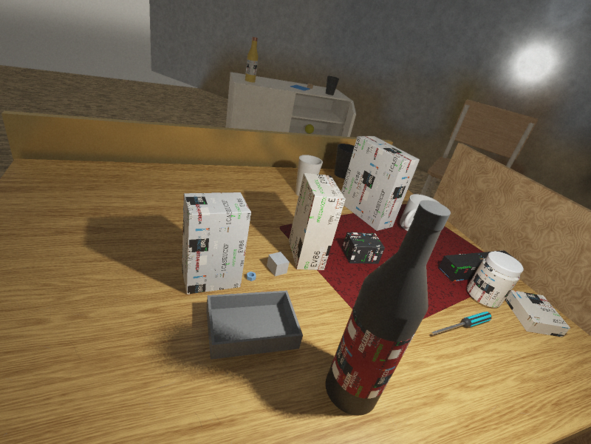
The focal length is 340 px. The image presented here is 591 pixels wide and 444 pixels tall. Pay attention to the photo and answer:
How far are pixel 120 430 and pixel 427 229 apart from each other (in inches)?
15.90

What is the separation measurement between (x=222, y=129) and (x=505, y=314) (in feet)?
2.80

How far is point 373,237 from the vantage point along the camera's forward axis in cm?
76.3

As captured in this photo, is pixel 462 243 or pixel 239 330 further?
pixel 462 243

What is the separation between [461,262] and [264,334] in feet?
1.58

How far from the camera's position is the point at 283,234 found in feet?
2.59

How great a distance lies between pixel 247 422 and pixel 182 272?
0.944 feet

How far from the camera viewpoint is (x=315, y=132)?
238.5 centimetres

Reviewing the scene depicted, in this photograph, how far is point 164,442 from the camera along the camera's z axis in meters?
0.39

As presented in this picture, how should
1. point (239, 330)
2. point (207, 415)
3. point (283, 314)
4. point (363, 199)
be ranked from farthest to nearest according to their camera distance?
point (363, 199) → point (283, 314) → point (239, 330) → point (207, 415)

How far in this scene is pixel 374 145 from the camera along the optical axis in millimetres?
846

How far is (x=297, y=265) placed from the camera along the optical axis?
2.251 feet

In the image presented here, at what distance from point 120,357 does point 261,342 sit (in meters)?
0.19

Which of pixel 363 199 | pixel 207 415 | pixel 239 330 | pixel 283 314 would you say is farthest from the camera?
pixel 363 199

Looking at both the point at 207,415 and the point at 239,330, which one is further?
the point at 239,330

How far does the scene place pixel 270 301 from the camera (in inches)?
23.04

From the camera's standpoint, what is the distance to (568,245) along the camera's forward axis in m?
1.00

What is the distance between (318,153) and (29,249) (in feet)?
2.75

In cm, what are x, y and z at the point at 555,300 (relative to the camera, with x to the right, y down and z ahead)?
(78.9, 23.7, 103.6)

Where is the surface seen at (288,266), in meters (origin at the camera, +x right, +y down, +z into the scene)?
(-0.014, 0.091, 0.693)

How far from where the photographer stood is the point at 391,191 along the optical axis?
2.703 feet

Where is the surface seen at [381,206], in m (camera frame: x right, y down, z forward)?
(0.216, -0.038, 0.856)
